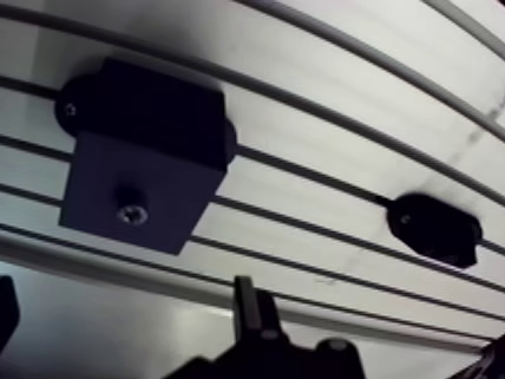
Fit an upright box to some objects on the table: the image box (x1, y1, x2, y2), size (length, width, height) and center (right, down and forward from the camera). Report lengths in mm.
1. small black plastic part: [54, 58, 237, 255], [111, 72, 77], [-63, -20, 250] mm

